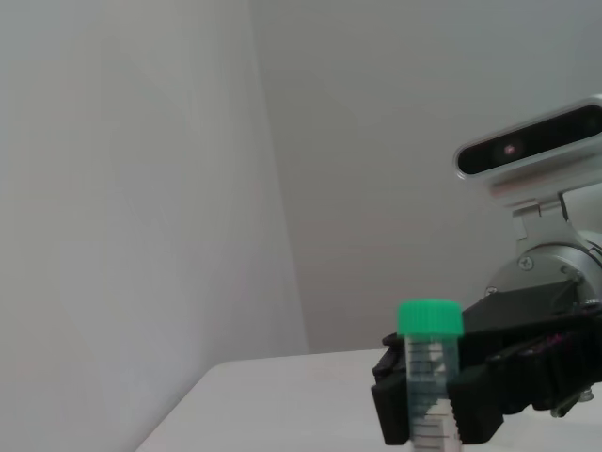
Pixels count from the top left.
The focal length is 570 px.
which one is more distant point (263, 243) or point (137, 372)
Point (263, 243)
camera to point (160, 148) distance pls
70.4cm
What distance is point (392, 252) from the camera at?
103.5cm
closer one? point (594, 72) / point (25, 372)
Point (25, 372)
